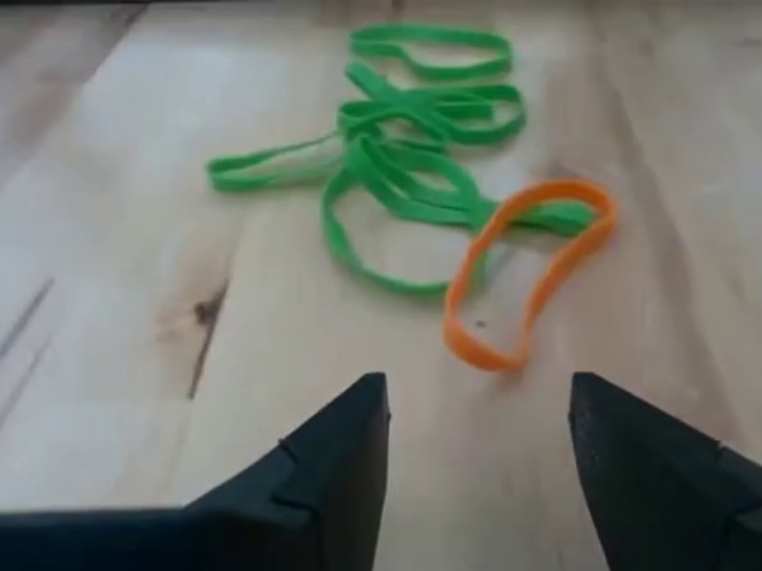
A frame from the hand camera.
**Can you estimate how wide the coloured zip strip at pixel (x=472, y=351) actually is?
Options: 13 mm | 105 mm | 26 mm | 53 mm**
26 mm

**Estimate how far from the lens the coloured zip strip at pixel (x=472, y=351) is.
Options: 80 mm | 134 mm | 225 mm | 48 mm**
134 mm

